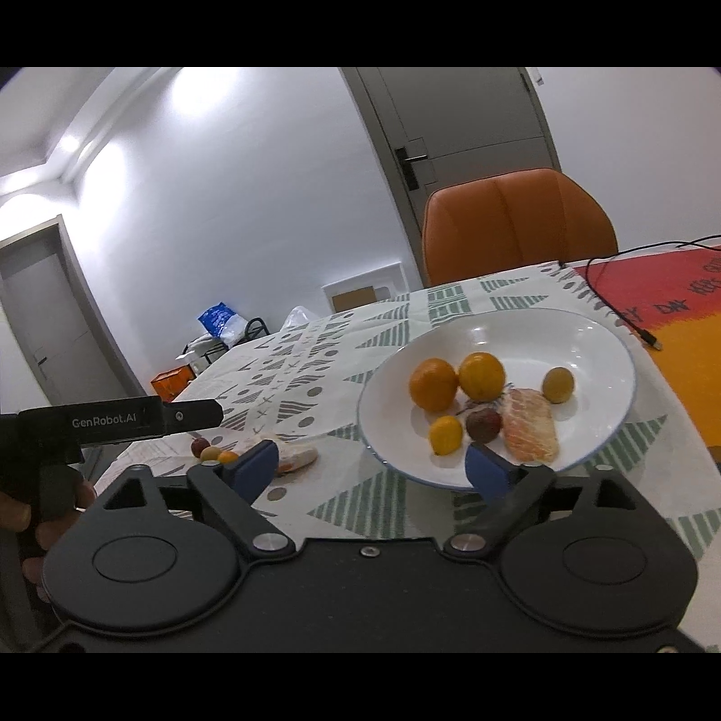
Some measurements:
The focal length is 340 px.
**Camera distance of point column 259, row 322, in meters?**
About 2.02m from the camera.

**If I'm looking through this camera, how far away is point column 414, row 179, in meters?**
1.49m or so.

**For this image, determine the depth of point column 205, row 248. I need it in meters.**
Looks like 1.88m.

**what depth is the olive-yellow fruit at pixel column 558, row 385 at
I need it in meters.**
That's 0.21m.

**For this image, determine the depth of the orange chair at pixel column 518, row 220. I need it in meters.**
About 0.70m from the camera.

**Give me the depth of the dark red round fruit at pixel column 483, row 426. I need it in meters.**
The dark red round fruit at pixel column 483, row 426 sits about 0.21m away.

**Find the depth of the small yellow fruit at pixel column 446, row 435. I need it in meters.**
Around 0.22m.

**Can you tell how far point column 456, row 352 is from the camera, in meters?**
Somewhere near 0.31m.

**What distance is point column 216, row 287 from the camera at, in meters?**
Point column 216, row 287 sits about 2.00m away.

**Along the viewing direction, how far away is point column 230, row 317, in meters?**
2.00m or so.

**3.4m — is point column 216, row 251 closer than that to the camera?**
yes

